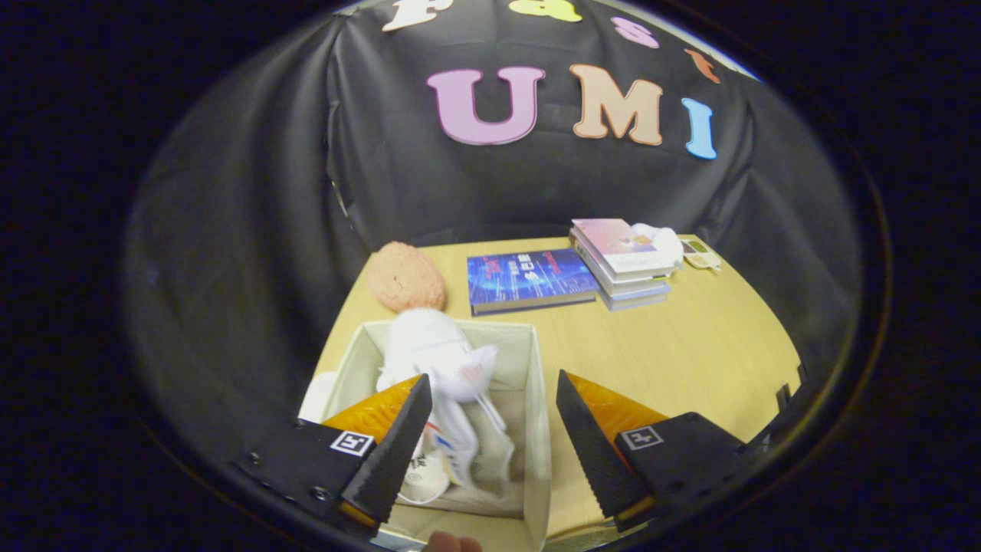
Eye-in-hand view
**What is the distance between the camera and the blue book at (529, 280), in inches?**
19.6 in

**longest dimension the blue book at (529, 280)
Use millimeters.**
261 mm

